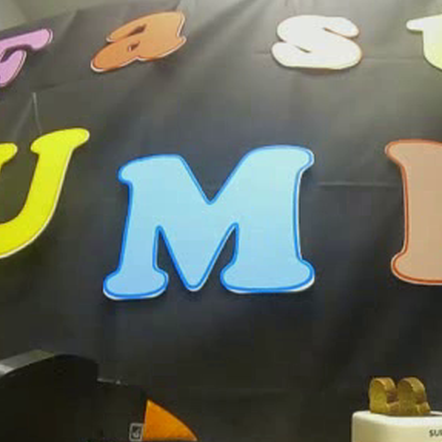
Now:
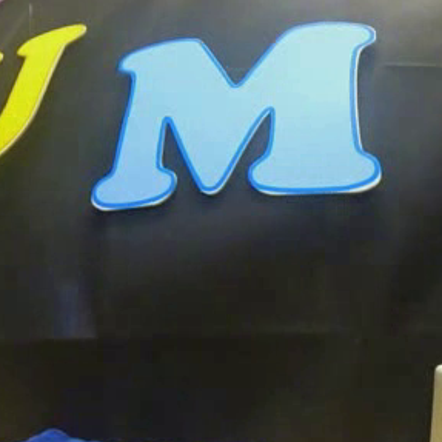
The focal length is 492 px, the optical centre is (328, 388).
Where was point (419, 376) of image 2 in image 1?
[343, 420]
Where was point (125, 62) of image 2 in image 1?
[123, 171]
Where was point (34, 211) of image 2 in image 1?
[55, 294]
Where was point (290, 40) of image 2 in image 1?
[249, 163]
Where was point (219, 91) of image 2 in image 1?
[197, 206]
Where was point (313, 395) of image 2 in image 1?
[269, 435]
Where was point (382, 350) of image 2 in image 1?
[318, 403]
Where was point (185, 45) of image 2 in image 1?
[170, 160]
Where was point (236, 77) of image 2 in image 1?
[210, 194]
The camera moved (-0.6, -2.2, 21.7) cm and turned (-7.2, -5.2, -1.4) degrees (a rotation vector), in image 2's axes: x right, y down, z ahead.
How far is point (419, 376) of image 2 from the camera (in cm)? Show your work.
Match in image 1: (343, 420)
Lens distortion: too large to triangulate
Depth ≈ 51.9 cm
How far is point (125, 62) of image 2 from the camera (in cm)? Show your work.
Match in image 1: (123, 171)
Lens distortion: too large to triangulate
Depth ≈ 49.1 cm
